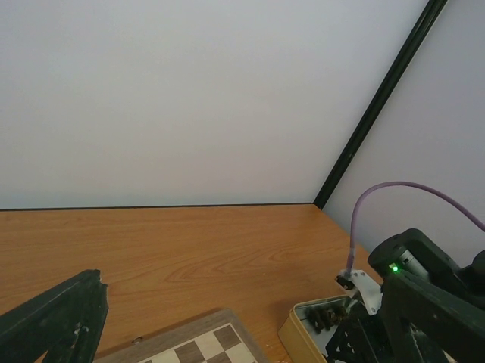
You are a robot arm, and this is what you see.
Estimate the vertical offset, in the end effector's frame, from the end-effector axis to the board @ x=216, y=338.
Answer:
Down by 29.1 cm.
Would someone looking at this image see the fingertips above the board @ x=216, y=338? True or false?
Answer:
True.
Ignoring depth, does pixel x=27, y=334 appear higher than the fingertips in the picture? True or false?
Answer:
False.
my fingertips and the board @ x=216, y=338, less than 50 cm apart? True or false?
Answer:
True.
